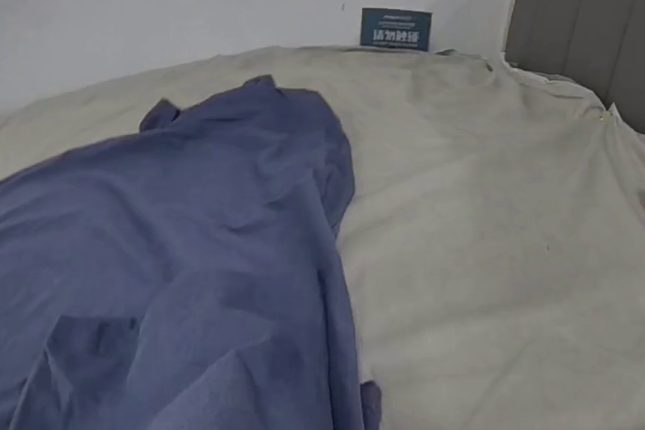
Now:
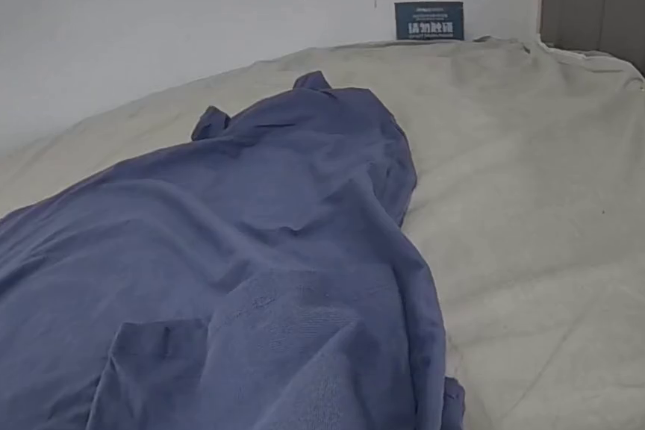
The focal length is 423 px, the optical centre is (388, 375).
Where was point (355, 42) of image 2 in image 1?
[318, 44]
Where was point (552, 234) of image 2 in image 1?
[493, 269]
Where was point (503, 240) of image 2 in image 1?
[442, 272]
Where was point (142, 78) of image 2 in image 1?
[102, 61]
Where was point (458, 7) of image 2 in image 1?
[426, 18]
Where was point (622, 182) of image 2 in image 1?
[570, 216]
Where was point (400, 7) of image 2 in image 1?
[367, 13]
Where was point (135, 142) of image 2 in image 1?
[83, 132]
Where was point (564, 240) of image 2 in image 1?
[504, 275]
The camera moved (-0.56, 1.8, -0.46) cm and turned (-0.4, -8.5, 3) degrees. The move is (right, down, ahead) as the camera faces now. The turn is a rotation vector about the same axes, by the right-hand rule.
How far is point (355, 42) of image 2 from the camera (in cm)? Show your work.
Match in image 1: (318, 44)
Lens distortion: too large to triangulate
Depth ≈ 87.0 cm
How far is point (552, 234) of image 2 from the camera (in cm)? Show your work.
Match in image 1: (493, 269)
Lens distortion: too large to triangulate
Depth ≈ 27.1 cm
